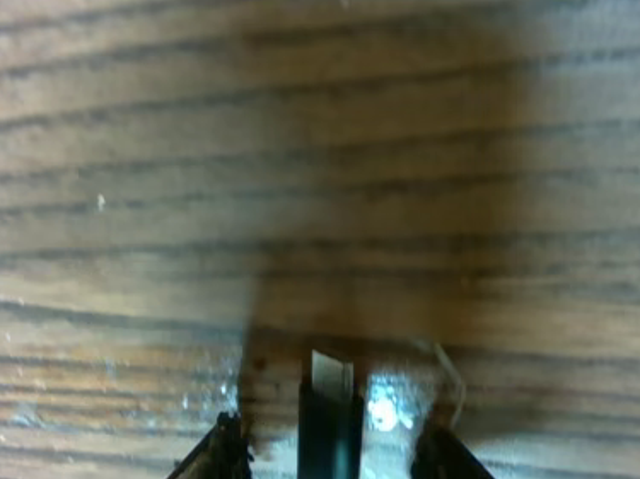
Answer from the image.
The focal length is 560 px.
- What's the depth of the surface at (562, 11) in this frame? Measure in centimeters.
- Approximately 7.3 centimeters.
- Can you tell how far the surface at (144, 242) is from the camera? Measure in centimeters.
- That's 9.4 centimeters.
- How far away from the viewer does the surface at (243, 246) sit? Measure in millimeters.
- I'd say 91 millimeters.
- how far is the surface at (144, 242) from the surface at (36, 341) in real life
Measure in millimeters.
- roughly 31 millimeters
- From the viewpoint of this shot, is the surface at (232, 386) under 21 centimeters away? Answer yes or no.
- yes
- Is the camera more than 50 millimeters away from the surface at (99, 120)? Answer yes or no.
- yes
